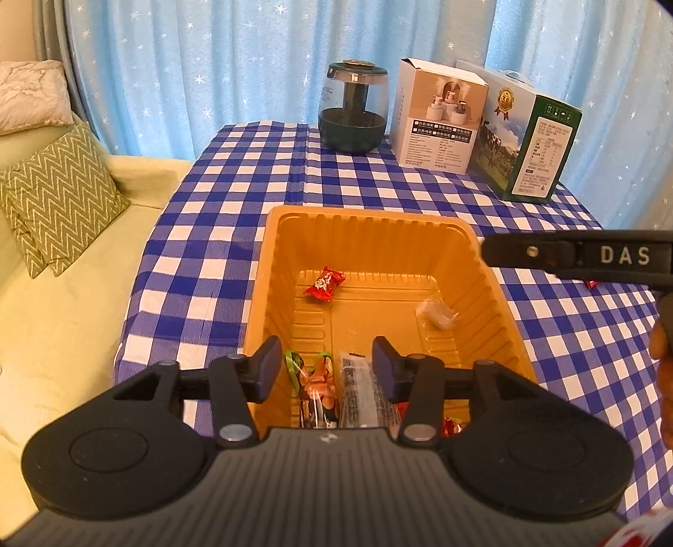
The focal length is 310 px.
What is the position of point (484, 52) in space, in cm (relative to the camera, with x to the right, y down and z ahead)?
(35.4, -48.4, 52.3)

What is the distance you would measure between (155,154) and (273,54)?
597mm

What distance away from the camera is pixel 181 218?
377 mm

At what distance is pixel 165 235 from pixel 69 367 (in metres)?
0.518

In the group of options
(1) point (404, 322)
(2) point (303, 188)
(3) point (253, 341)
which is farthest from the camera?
(2) point (303, 188)

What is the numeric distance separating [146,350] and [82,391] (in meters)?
0.501

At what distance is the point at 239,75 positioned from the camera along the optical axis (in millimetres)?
745

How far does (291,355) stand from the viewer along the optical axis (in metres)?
0.244

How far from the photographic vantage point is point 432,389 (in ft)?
0.256

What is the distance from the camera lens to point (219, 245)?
347mm

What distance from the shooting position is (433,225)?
31.2cm

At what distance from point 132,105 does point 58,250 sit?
553 mm

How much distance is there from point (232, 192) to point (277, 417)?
0.325m

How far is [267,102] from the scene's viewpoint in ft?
2.617

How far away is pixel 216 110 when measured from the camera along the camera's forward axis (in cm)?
82.6

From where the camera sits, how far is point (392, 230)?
312 mm

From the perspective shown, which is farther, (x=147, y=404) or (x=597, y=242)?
(x=597, y=242)

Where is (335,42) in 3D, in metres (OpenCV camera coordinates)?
(0.017, -0.547, 0.626)

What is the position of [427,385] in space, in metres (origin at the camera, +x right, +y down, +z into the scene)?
(0.028, 0.033, 0.081)

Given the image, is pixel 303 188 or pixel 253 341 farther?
pixel 303 188

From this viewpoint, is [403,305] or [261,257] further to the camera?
[403,305]

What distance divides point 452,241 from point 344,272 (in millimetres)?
121

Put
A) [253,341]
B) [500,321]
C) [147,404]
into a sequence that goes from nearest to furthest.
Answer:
[147,404], [253,341], [500,321]
